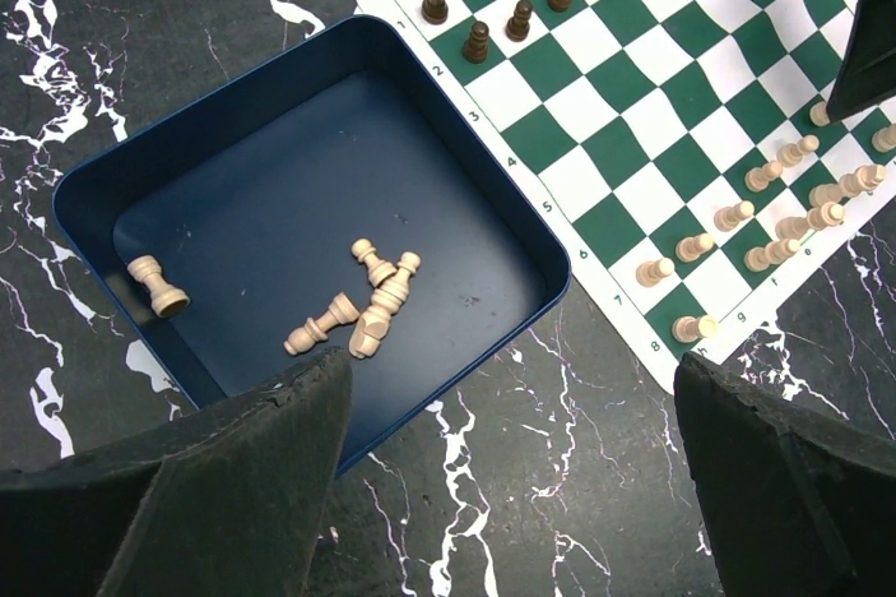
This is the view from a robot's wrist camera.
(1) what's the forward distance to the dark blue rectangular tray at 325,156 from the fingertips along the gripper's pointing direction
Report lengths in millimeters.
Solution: About 187mm, forward only.
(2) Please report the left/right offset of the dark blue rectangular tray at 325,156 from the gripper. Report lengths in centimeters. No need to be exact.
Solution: Close to 11cm left.
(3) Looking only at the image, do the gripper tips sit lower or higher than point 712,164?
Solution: In the image, the gripper tips appear lower than point 712,164.
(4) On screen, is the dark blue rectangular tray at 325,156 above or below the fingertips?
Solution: The dark blue rectangular tray at 325,156 appears above the fingertips in the photo.
